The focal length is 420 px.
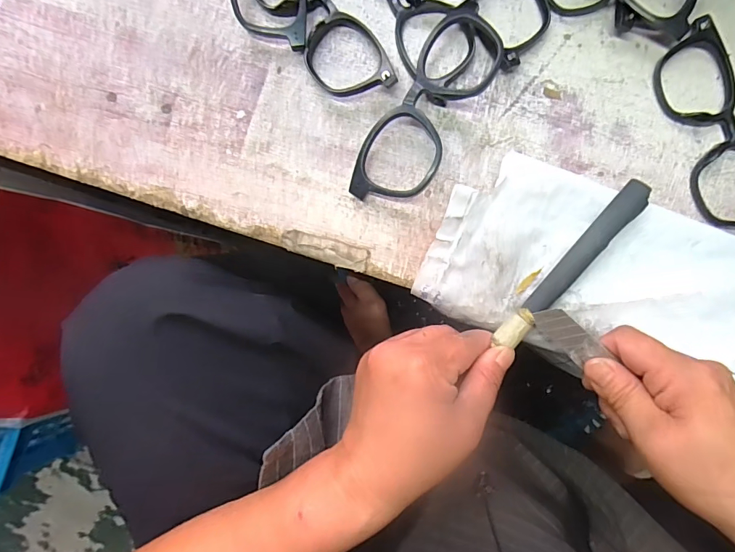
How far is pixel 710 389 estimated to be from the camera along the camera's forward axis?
0.189 meters

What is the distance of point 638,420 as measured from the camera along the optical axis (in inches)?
8.12

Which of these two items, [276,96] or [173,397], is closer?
[173,397]

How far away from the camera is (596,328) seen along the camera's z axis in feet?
0.831

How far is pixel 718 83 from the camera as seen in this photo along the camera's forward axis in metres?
0.241

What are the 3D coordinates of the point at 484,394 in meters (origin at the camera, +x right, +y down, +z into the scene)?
(0.066, 0.065, 0.233)

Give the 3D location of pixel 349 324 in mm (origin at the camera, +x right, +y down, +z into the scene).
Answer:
(-20, 62, 567)

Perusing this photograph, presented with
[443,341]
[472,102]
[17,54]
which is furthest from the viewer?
[17,54]

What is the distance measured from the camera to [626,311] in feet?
0.817

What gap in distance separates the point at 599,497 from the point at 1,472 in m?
0.779

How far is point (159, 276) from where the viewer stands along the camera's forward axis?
0.269 meters

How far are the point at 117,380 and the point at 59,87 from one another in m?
0.199

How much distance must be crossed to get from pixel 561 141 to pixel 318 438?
9.57 inches

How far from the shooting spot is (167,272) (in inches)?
10.77

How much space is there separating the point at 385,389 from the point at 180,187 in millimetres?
186

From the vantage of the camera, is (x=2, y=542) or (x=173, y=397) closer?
(x=173, y=397)

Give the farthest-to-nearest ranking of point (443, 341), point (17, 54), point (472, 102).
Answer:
point (17, 54), point (472, 102), point (443, 341)

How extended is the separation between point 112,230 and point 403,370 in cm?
61.2

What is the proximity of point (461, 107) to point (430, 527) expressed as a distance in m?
0.290

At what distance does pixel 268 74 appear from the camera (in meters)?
0.279

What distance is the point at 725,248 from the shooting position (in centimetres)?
24.0

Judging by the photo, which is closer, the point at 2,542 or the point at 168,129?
the point at 168,129

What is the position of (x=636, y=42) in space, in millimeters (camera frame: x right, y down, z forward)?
(176, -152, 248)
